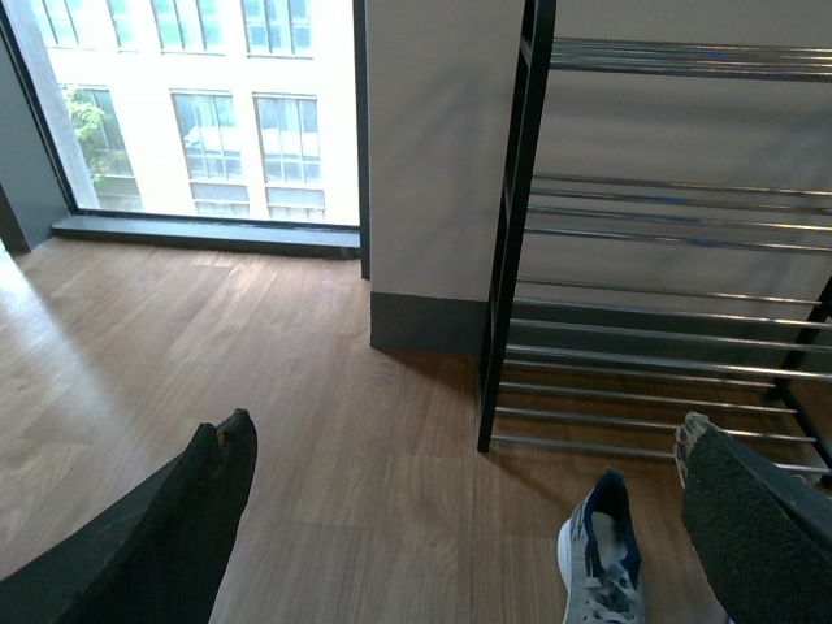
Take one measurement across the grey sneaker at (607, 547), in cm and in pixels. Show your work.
Real size ~ 8.9 cm
Edge pixels: (557, 552), (636, 545)
Size in pixels = sqrt((636 - 557)**2 + (552 - 545)**2) = 79 px
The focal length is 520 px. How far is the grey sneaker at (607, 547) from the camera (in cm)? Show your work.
Distance = focal length * real size / size in pixels = 520 * 8.9 / 79 = 58.6 cm
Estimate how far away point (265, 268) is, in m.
1.221
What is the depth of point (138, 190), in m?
1.433
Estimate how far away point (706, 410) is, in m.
0.831
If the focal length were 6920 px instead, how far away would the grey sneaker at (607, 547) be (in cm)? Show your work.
Distance = focal length * real size / size in pixels = 6920 * 8.9 / 79 = 779.6 cm
